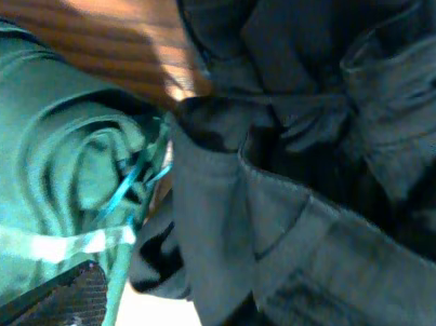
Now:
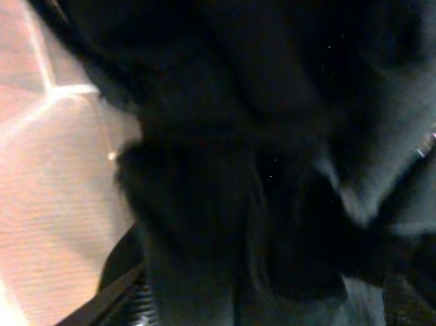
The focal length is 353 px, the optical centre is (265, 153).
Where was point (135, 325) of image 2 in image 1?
on the gripper
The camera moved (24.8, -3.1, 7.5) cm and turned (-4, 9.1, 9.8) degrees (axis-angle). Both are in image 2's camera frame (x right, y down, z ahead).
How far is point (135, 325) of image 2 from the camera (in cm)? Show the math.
Match in image 1: it moves with the camera, so can't triangulate
Estimated depth: about 7.9 cm
